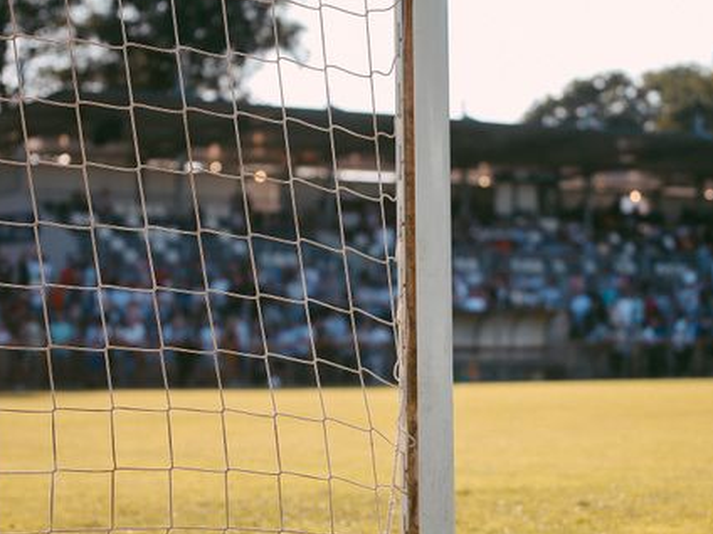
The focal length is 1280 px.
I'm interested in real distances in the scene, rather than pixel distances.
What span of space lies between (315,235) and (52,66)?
15807 mm

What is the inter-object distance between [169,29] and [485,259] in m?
16.1

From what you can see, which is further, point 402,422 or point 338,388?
point 338,388

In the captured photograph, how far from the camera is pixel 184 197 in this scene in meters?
30.4

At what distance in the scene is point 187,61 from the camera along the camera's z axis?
4212 cm

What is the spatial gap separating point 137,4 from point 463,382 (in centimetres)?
1944

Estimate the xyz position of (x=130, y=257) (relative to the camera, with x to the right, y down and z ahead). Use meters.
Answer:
(-4.51, -0.19, 25.80)

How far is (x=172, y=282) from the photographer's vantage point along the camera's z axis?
84.4 ft

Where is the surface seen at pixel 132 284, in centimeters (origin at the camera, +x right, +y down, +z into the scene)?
(-422, 33, 2432)

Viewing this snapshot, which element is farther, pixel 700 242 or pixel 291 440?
pixel 700 242

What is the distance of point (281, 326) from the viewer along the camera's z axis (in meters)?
24.8

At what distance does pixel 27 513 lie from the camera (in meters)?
7.11

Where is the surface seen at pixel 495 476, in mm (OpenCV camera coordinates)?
(919, 1388, 8438)

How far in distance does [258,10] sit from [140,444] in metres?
32.4

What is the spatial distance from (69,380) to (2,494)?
14.3m

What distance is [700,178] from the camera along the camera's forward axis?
37.5 m

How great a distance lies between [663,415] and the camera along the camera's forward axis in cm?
1357

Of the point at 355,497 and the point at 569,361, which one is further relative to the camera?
the point at 569,361

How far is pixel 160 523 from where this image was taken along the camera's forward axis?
677 cm

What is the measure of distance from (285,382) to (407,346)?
19.8m

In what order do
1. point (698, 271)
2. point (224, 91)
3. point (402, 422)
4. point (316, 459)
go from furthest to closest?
point (224, 91)
point (698, 271)
point (316, 459)
point (402, 422)

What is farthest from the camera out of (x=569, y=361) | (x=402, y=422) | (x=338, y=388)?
(x=569, y=361)

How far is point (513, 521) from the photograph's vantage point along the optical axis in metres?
6.37
